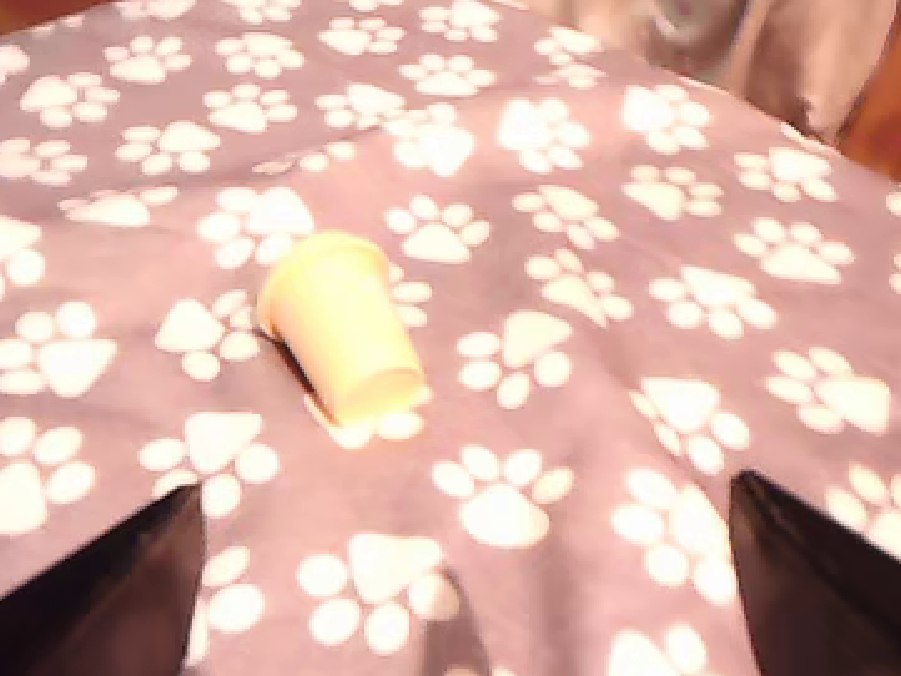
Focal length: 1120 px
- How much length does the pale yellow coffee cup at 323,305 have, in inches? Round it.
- 2 inches
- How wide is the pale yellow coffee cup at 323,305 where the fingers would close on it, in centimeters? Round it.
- 3 centimeters
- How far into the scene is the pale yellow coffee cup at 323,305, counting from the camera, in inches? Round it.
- 11 inches
